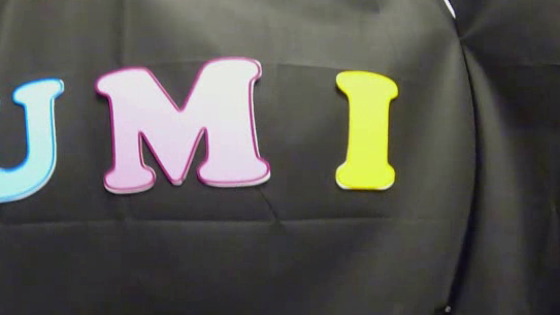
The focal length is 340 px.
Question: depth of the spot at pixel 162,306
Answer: 62.7 centimeters

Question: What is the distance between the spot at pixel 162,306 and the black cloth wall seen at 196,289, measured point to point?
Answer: 9.1 centimeters

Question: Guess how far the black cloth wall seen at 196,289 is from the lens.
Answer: 64.4 centimeters

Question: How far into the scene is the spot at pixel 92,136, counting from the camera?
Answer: 64.4 centimeters

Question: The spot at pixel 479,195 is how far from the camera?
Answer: 78.7 centimeters

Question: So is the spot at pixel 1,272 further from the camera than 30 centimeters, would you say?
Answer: yes

